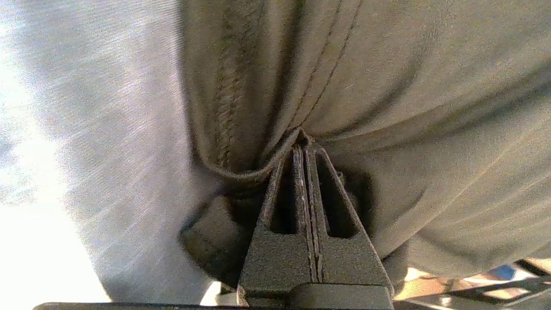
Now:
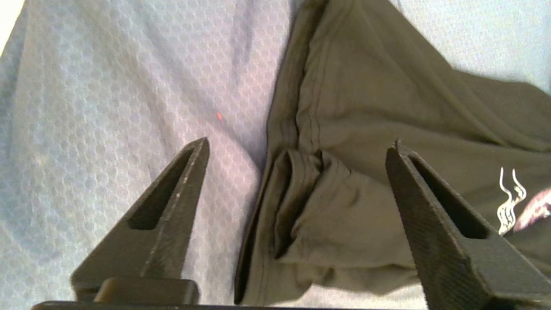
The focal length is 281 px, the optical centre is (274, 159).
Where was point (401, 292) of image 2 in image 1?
out of view
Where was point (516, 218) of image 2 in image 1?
out of view
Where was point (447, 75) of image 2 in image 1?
out of view
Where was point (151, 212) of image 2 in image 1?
on the gripper
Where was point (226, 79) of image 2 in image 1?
out of view
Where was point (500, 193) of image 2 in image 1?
out of view
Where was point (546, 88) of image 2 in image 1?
out of view
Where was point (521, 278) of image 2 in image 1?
on the gripper
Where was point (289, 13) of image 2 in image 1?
out of view
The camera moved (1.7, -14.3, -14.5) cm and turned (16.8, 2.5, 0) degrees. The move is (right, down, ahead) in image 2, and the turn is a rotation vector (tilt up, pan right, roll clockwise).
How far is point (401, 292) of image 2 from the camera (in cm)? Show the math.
Same point in image 1: out of view, so can't triangulate
Depth ≈ 28.5 cm
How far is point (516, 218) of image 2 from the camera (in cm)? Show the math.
Same point in image 1: out of view, so can't triangulate
Depth ≈ 35.0 cm
